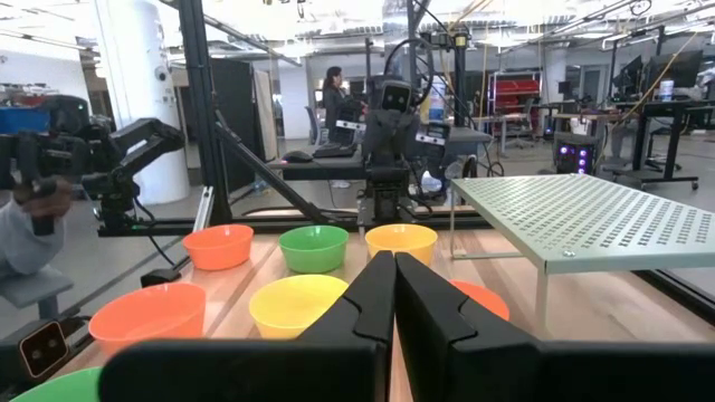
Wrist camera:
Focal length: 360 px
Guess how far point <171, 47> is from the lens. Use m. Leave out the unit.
3.54
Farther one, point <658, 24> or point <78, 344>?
point <658, 24>
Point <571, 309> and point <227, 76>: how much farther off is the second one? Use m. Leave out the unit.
2.64
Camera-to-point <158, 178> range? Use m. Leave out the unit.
3.51
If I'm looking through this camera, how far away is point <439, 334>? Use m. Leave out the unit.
0.06
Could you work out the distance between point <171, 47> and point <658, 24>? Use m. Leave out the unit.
5.10
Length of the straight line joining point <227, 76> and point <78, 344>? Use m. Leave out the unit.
3.07
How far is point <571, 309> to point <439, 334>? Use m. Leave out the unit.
0.47
